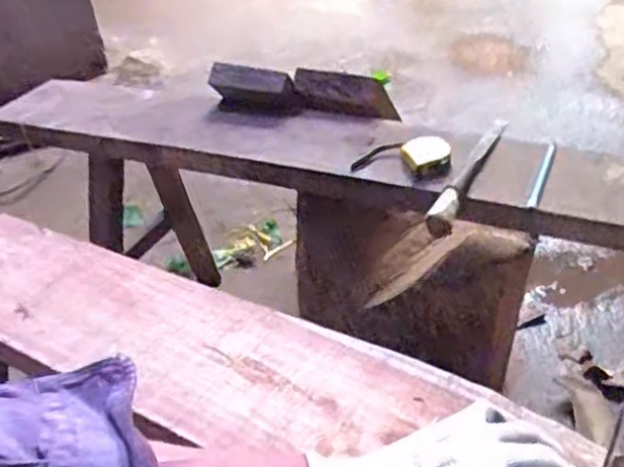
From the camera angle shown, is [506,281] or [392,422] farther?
[506,281]

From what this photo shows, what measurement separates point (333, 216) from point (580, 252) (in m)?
0.749

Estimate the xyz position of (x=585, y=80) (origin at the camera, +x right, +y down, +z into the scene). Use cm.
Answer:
(88.8, -49.9, 213.0)

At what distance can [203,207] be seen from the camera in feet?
5.635

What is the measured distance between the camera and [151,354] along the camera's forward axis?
562 mm

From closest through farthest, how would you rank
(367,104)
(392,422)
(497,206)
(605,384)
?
(392,422) → (497,206) → (367,104) → (605,384)

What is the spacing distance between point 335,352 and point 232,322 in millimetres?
97

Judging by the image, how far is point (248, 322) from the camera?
57.9 centimetres

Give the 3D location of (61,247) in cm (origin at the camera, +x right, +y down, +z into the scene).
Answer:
(-25.3, 1.4, 70.6)

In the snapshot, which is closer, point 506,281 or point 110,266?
point 110,266

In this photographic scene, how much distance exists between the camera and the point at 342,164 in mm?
851

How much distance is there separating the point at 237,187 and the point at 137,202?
25.5cm

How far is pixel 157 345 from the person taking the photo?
569 mm

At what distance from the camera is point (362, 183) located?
32.87 inches

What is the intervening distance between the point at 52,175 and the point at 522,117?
1252 mm

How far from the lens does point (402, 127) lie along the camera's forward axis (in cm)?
87.7

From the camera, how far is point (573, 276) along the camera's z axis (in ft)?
4.419

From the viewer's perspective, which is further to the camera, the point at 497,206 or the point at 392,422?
the point at 497,206

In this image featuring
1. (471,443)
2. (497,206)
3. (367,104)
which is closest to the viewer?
(471,443)

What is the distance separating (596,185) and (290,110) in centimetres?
45.4

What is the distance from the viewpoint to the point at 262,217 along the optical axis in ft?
5.503

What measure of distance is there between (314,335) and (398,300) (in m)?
0.379

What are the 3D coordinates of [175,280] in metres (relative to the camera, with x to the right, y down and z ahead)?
(-0.126, 0.044, 0.640)
